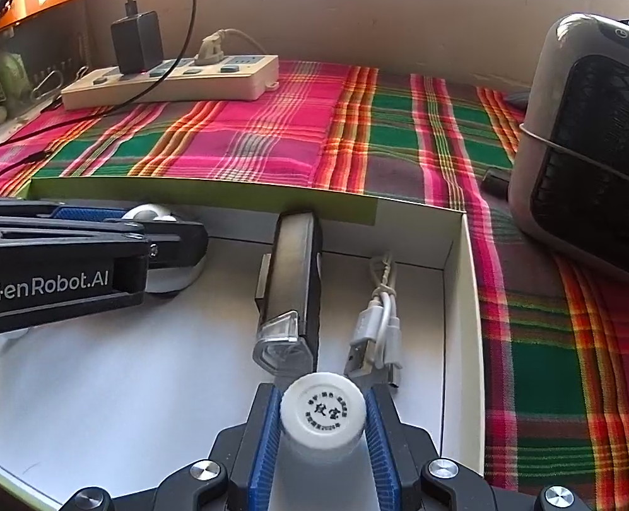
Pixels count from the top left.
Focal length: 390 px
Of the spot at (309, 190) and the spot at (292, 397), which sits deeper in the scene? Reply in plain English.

The spot at (309, 190) is the more distant one.

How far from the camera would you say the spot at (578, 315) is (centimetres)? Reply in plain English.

About 16.0 cm.

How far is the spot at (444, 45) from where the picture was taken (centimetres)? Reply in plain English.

I'd estimate 40.1 cm.

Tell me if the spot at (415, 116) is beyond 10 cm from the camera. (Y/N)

Y

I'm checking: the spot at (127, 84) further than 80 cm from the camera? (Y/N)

N

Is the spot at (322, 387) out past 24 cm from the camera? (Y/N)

N

